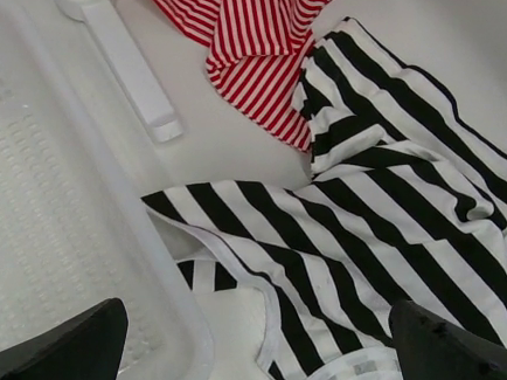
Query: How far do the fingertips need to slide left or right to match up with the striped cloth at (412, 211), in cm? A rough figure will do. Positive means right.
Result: 12
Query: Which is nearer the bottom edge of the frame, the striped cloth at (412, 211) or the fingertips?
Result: the fingertips
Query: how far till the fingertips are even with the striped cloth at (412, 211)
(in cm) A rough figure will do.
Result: 19
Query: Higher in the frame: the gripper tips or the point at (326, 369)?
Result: the gripper tips
